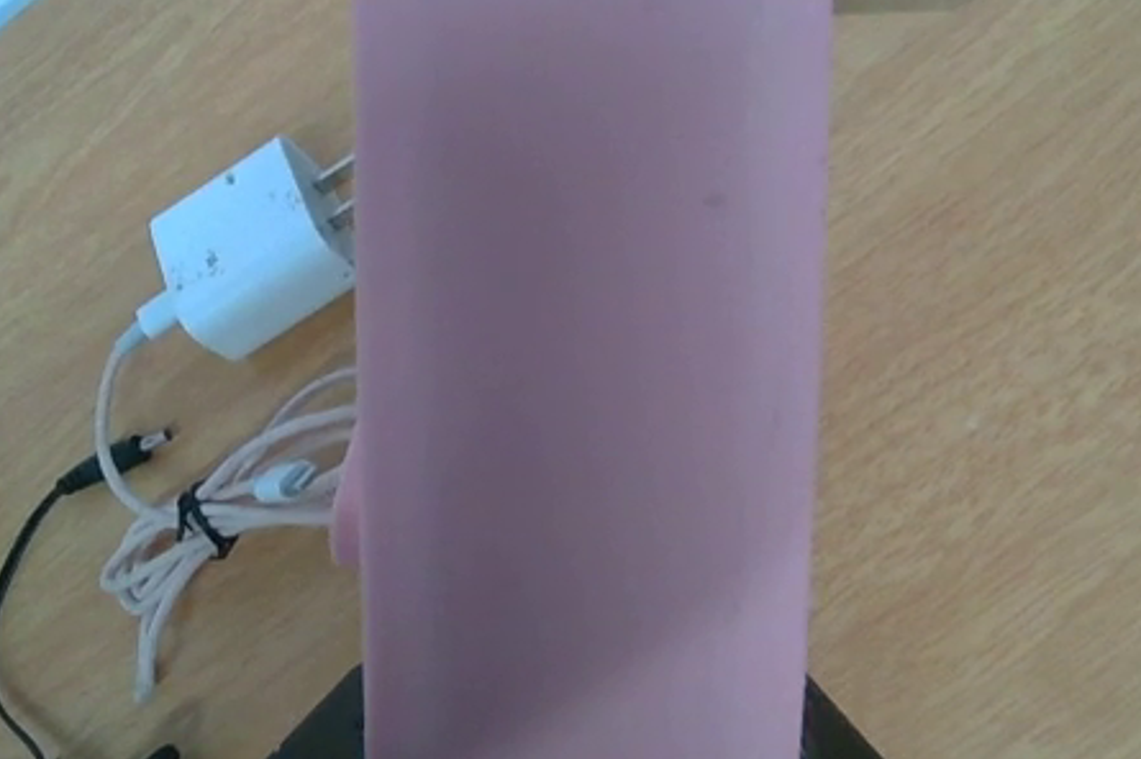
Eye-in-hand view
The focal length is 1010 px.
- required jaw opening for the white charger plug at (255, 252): 0.042 metres
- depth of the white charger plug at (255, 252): 0.244 metres
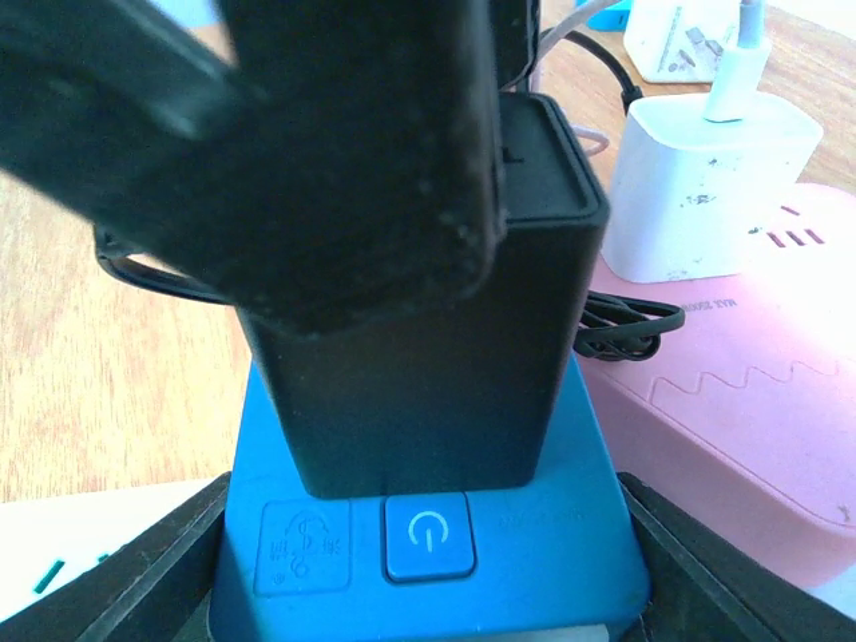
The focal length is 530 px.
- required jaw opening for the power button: 0.012 metres
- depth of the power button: 0.072 metres
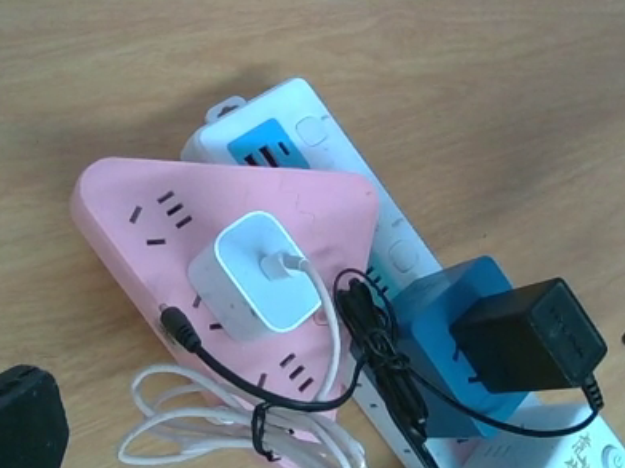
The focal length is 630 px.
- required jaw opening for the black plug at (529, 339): 0.053 metres
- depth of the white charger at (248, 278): 0.217 metres
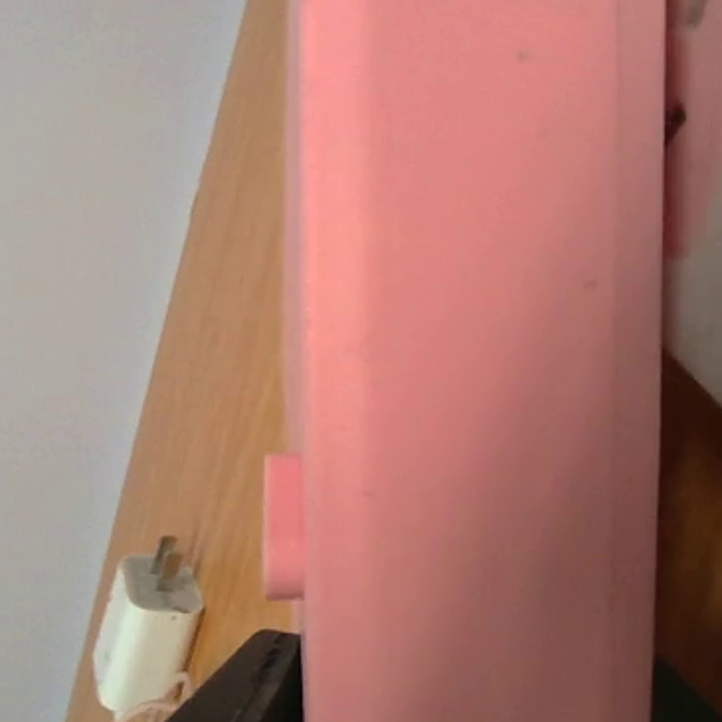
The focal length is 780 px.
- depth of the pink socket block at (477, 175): 0.067 metres
